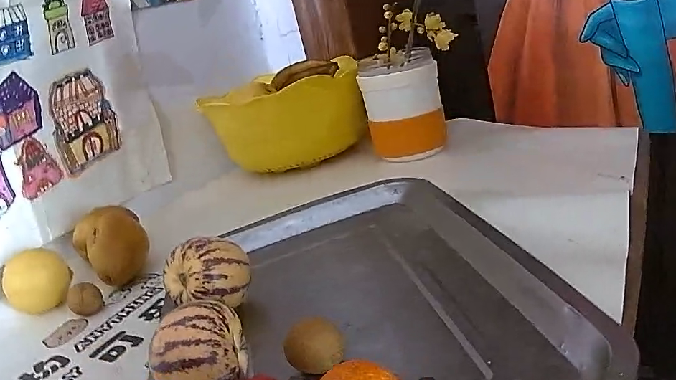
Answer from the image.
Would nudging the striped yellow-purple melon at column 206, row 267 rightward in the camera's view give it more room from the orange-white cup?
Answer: No
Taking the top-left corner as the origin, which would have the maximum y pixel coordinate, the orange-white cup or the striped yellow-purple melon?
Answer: The striped yellow-purple melon
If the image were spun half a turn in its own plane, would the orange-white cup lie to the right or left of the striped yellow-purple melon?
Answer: Left
